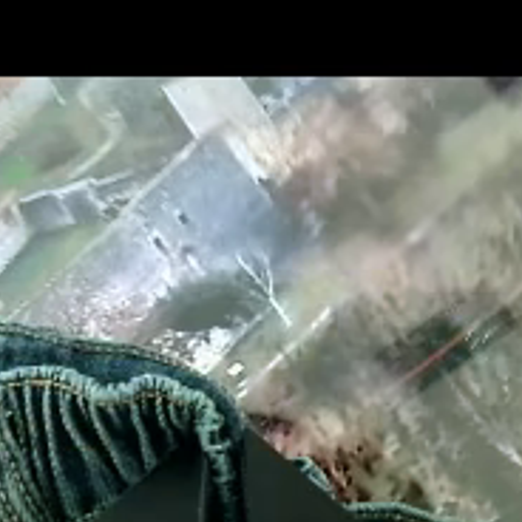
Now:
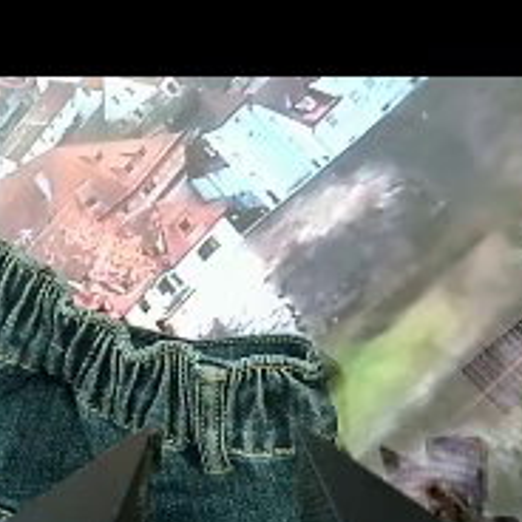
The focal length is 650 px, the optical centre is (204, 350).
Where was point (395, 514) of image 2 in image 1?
on the gripper
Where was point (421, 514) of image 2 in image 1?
on the gripper
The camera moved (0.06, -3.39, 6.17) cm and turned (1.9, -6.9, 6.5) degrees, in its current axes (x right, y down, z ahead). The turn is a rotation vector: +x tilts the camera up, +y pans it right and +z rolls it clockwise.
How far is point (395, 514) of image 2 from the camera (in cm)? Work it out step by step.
In image 1: it moves with the camera, so can't triangulate
Depth: about 11.1 cm
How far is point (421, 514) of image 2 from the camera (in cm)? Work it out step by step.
In image 1: it moves with the camera, so can't triangulate
Depth: about 11.2 cm
